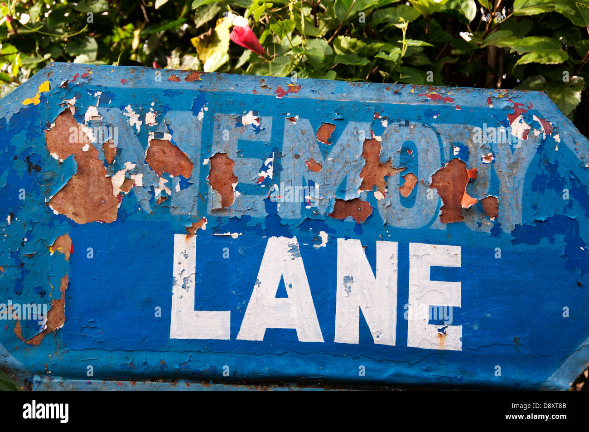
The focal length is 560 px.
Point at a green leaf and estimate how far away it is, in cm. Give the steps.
Position in the image: (394, 15)
Edges: (371, 17), (418, 12)
Size in the image = sqrt((418 - 371)**2 + (17 - 12)**2) = 47 px
Actual size ~ 6.0 cm
Distance = focal length * actual size / size in the image = 560 * 6.0 / 47 = 71.5 cm
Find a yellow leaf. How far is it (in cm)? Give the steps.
Position in the image: (215, 41)
Edges: (198, 58), (230, 20)
Size in the image = sqrt((230 - 198)**2 + (58 - 20)**2) = 50 px
Actual size ~ 6.5 cm
Distance = focal length * actual size / size in the image = 560 * 6.5 / 50 = 72.8 cm
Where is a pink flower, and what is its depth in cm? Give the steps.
Position in the image: (246, 39)
Edges: (233, 29), (263, 52)
Size in the image = sqrt((263 - 233)**2 + (52 - 29)**2) = 38 px
Actual size ~ 4.4 cm
Distance = focal length * actual size / size in the image = 560 * 4.4 / 38 = 64.8 cm
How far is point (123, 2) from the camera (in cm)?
79.1
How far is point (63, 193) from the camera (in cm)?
57.4
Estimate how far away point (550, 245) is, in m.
0.58
